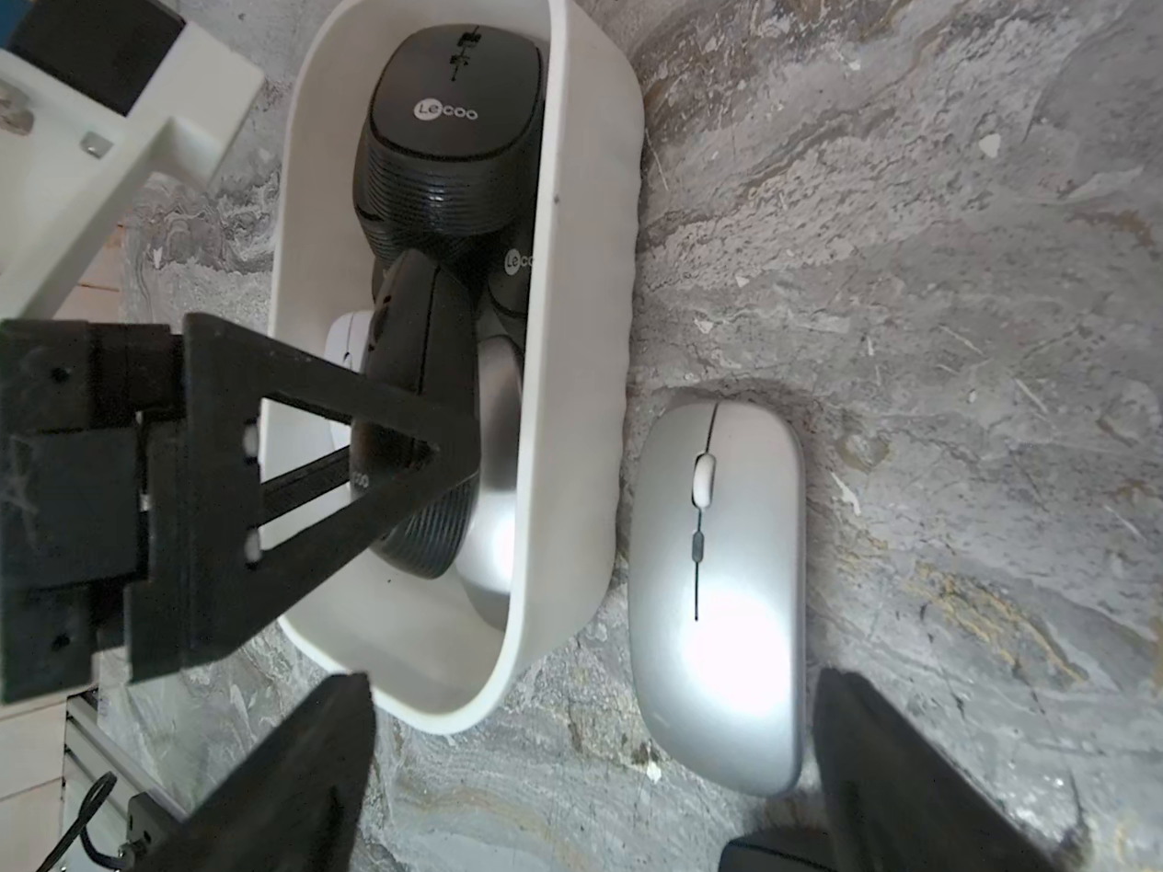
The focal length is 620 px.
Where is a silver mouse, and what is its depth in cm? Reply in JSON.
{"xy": [716, 550], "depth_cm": 18.4}
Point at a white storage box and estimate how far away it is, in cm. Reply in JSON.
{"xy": [464, 653], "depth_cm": 23.2}
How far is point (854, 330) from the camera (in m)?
0.187
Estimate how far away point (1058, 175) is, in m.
0.159
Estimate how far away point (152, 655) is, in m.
0.118
